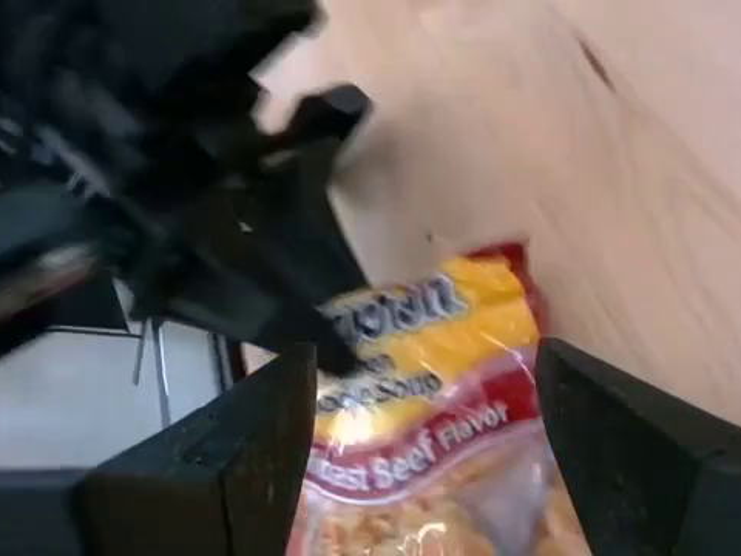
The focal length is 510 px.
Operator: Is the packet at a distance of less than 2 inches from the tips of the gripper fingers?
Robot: no
